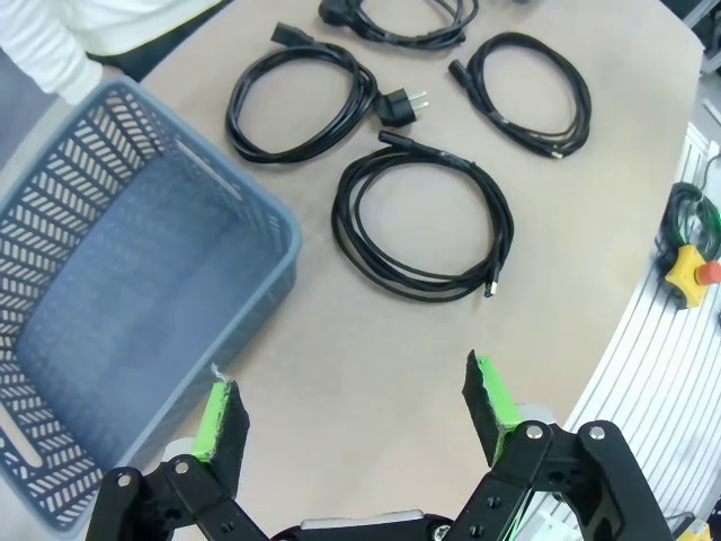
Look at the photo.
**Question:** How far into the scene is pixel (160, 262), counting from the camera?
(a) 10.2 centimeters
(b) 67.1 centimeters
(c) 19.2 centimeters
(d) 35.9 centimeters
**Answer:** (d)

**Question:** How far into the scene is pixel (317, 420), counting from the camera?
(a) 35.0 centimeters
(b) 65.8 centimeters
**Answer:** (a)

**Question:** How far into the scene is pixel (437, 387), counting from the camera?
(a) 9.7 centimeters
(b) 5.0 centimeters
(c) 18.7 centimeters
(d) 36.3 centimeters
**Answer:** (d)

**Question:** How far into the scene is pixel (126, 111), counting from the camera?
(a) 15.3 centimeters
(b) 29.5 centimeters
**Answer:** (b)

